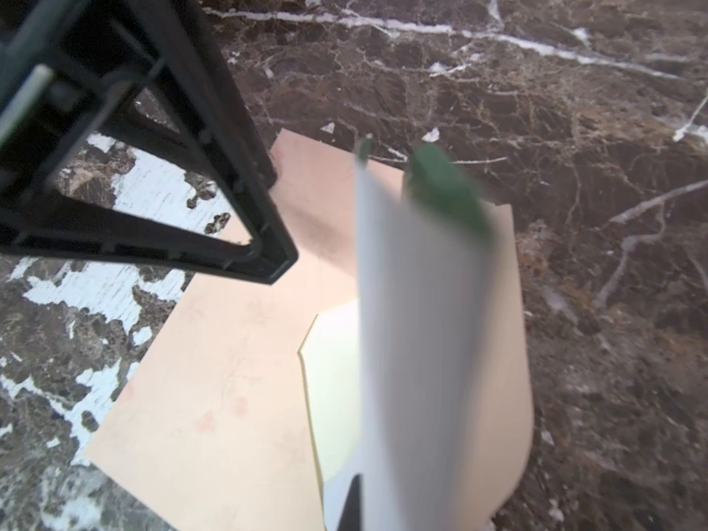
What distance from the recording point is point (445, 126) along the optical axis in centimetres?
16.8

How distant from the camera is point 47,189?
0.08m

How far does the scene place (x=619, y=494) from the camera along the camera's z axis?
0.363 feet

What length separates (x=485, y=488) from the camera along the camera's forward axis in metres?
0.12

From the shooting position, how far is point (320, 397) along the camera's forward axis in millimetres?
138

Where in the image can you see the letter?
(412, 359)

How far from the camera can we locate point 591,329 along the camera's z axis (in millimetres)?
128

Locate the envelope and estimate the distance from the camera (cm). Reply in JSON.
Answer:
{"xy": [223, 387], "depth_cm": 14.6}

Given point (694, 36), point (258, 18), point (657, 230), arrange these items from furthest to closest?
point (258, 18)
point (694, 36)
point (657, 230)

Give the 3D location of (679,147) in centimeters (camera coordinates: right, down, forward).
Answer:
(13.8, -4.7, 14.3)

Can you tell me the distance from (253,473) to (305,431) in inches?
0.95

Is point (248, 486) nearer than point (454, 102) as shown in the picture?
Yes

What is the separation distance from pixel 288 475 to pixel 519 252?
0.12 m

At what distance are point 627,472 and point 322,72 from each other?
211 millimetres

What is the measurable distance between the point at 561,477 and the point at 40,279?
24.5cm

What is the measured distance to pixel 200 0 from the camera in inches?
9.14

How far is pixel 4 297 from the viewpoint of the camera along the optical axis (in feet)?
0.60

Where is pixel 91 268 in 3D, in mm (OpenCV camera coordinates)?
(-130, 1, 180)

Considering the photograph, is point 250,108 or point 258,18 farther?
point 258,18
